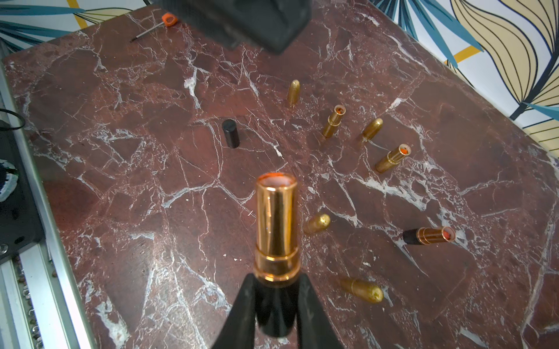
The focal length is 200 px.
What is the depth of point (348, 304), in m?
0.250
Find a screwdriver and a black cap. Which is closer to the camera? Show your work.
Screwdriver: at (167, 21), depth ≈ 39.2 cm
Black cap: at (230, 125), depth ≈ 27.8 cm
Depths: 27.8 < 39.2
Closer: black cap
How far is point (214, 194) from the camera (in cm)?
28.7
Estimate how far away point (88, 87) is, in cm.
33.7
